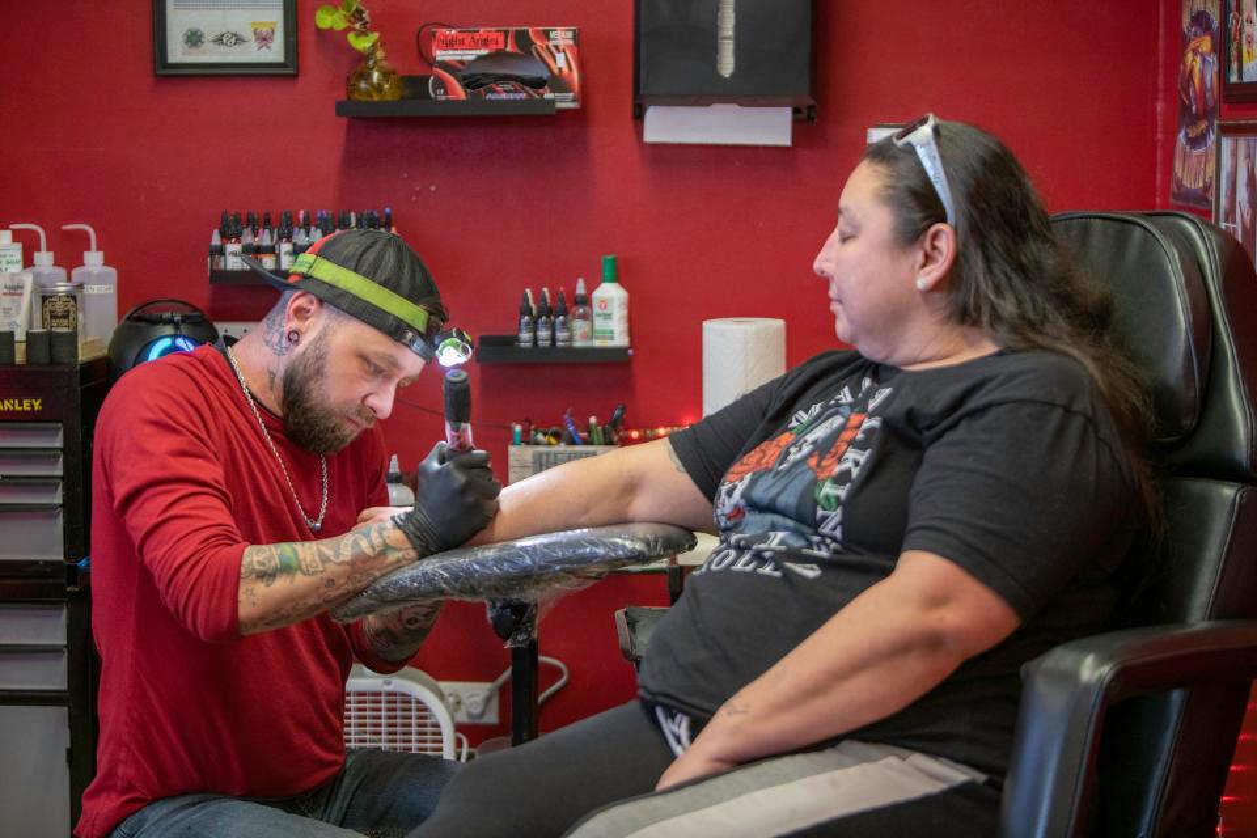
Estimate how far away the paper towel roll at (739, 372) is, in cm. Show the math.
Opposite edges: (711, 319), (711, 414)
Actual size ≈ 21.1 cm
Apparent size = 414 - 319 = 95 px
Focal length ≈ 1400 px
Distance = focal length · actual size / apparent size = 1400 · 21.1 / 95 = 310.9 cm
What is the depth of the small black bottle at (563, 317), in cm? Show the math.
Opposite edges: (559, 289), (564, 346)
Actual size ≈ 13.6 cm
Apparent size = √((564 - 559)² + (346 - 289)²) = 57 px
Distance = focal length · actual size / apparent size = 1400 · 13.6 / 57 = 334.0 cm
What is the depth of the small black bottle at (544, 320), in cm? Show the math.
Opposite edges: (544, 287), (544, 347)
Actual size ≈ 14.3 cm
Apparent size = 347 - 287 = 60 px
Distance = focal length · actual size / apparent size = 1400 · 14.3 / 60 = 333.7 cm
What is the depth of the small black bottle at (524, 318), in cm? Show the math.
Opposite edges: (525, 289), (525, 348)
Actual size ≈ 14.1 cm
Apparent size = 348 - 289 = 59 px
Distance = focal length · actual size / apparent size = 1400 · 14.1 / 59 = 334.6 cm
